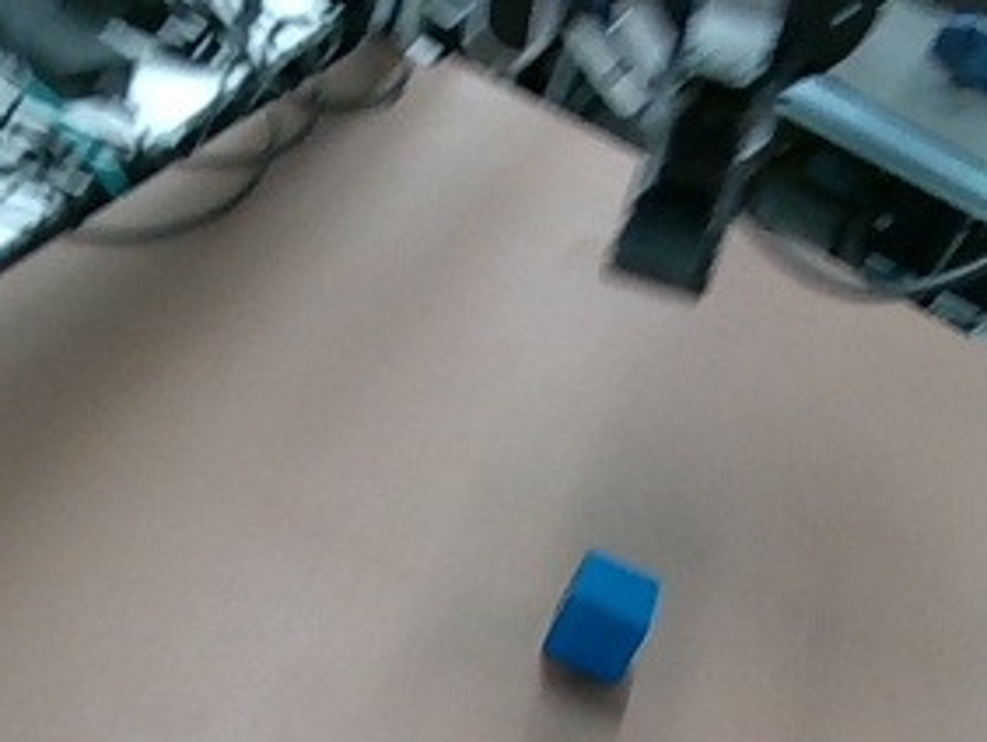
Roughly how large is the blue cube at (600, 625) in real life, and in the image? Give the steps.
True size ≈ 7.7 cm
Opposite edges: (577, 679), (627, 564)
Apparent size = √((627 − 577)² + (679 − 564)²) = 125 px
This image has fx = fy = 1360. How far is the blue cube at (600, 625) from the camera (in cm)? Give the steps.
Depth = focal length × true size ÷ apparent size = 1360 × 7.7 ÷ 125 = 83.8 cm
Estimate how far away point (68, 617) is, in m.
0.699
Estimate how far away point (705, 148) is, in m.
0.501
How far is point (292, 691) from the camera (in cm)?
72.4
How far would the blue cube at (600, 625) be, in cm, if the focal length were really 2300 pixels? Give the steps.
Depth = focal length × true size ÷ apparent size = 2300 × 7.7 ÷ 125 = 141.7 cm
